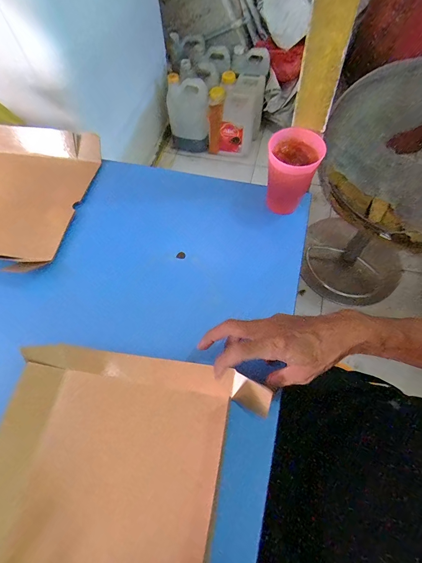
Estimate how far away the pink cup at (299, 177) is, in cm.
45.3
